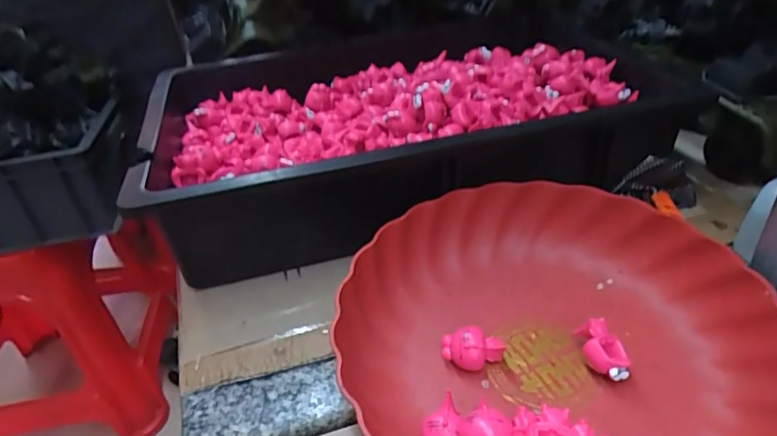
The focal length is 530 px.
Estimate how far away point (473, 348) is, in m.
0.320
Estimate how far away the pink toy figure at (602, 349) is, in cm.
32.0
